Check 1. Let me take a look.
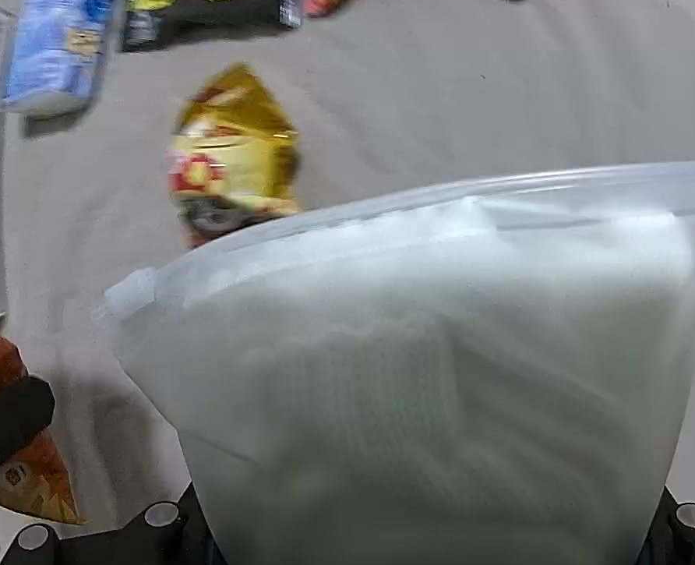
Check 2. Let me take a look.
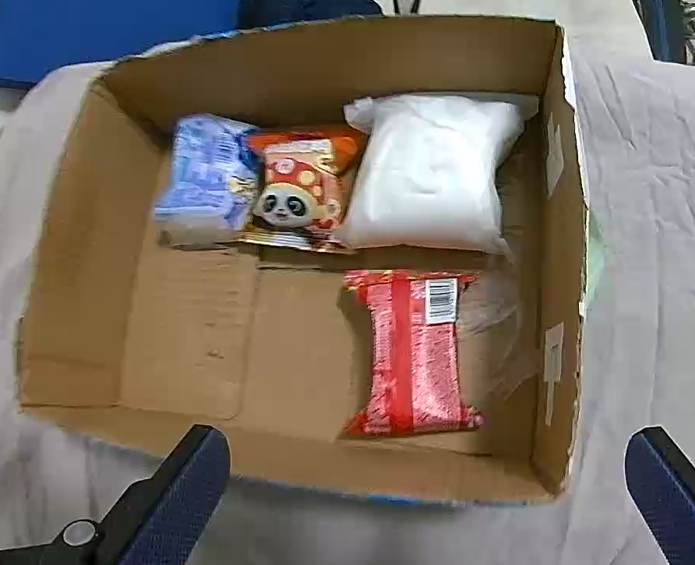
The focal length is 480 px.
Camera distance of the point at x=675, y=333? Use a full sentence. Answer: The camera is separated from the point at x=675, y=333 by 26.4 centimeters.
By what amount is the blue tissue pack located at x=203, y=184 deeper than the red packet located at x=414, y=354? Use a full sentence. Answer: The camera's distance to the blue tissue pack located at x=203, y=184 is greater than its distance to the red packet located at x=414, y=354 by 7.3 centimeters.
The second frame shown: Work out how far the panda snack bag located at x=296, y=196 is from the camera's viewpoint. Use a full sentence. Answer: Looking through the camera, the panda snack bag located at x=296, y=196 is about 30.7 centimeters away.
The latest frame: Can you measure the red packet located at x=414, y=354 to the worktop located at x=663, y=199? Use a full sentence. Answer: In the real scene, the red packet located at x=414, y=354 and the worktop located at x=663, y=199 are separated by 21.1 centimeters, point to point.
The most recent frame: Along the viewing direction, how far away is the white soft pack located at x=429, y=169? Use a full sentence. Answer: The white soft pack located at x=429, y=169 is at a depth of 26.9 centimeters.
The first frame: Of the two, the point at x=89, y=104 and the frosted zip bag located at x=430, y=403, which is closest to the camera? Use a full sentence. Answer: Comparing the point at x=89, y=104 with the frosted zip bag located at x=430, y=403, the nearer to the camera is the frosted zip bag located at x=430, y=403.
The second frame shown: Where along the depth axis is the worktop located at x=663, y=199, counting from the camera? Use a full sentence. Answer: The worktop located at x=663, y=199 is at a depth of 28.4 centimeters.
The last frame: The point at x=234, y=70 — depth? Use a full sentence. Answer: The estimated depth of the point at x=234, y=70 from the camera is 30.7 centimeters.
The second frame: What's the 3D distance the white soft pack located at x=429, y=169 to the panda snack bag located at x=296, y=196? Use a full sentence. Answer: The real-world distance between the white soft pack located at x=429, y=169 and the panda snack bag located at x=296, y=196 is approximately 8.9 centimeters.
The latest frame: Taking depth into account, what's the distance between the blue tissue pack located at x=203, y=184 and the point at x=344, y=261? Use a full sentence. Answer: The actual distance between the blue tissue pack located at x=203, y=184 and the point at x=344, y=261 is close to 12.2 centimeters.
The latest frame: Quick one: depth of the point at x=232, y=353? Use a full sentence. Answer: The camera is separated from the point at x=232, y=353 by 33.8 centimeters.
